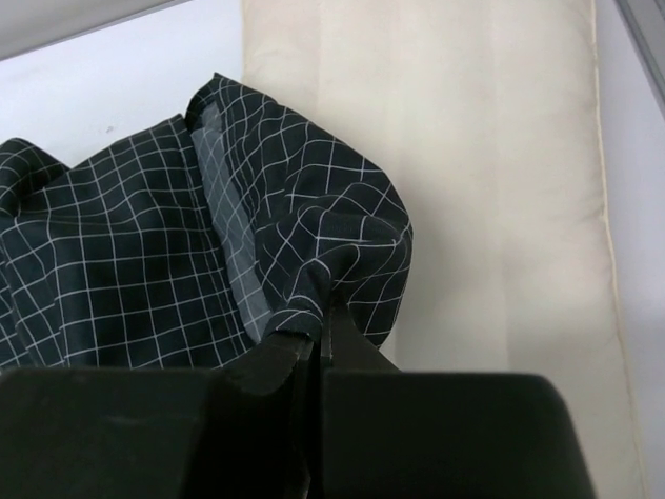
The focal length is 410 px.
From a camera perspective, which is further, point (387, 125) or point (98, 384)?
point (387, 125)

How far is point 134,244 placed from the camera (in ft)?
0.945

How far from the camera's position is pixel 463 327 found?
25.2 cm

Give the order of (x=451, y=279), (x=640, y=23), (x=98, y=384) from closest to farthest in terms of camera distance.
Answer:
(x=98, y=384) → (x=451, y=279) → (x=640, y=23)

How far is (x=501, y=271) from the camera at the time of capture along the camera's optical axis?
256 mm

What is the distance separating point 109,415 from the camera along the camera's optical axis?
1.25 inches

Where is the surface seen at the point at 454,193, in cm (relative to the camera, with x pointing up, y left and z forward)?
(3.8, -8.1, 27.3)

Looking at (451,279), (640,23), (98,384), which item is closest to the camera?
(98,384)

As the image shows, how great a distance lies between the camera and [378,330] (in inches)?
7.17

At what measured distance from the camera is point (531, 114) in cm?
27.5

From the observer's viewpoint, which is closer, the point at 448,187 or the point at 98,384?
the point at 98,384

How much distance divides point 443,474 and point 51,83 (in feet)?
2.041

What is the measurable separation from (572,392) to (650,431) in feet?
0.369

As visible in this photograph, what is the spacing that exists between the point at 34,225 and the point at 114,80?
0.885ft

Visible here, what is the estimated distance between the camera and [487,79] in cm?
28.6

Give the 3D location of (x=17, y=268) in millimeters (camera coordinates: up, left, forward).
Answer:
(-13, 215, 283)

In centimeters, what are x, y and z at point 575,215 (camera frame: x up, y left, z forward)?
(2.2, -15.4, 25.6)

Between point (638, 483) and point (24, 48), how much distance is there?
0.745 meters

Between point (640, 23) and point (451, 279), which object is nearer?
point (451, 279)

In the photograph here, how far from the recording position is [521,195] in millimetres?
265

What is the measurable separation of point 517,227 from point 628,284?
0.416 feet

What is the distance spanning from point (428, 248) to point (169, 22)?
1.387ft

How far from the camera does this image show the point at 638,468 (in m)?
0.219
